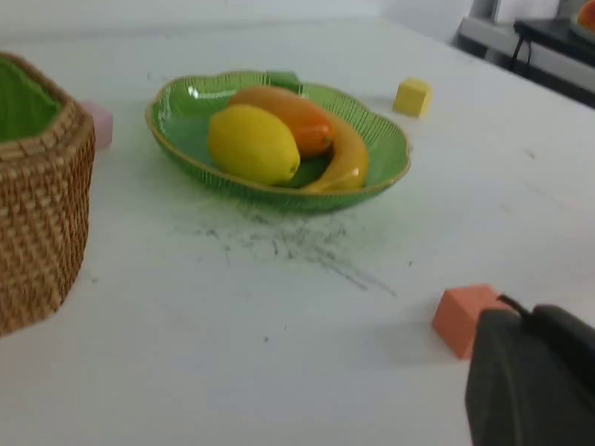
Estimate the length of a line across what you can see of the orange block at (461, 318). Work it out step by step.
True size ≈ 4.9 cm
Edges: (443, 340), (489, 285)
Size in pixels = √((489 − 443)² + (340 − 285)²) = 72 px
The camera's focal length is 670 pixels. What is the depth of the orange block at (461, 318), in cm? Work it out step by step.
Distance from the camera = focal length × true size / size in pixels = 670 × 4.9 / 72 = 45.6 cm
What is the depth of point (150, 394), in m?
0.38
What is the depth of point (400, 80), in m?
0.93
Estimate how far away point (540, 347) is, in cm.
9.6
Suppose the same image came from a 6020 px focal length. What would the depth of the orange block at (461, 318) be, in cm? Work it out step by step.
Distance from the camera = focal length × true size / size in pixels = 6020 × 4.9 / 72 = 409.7 cm
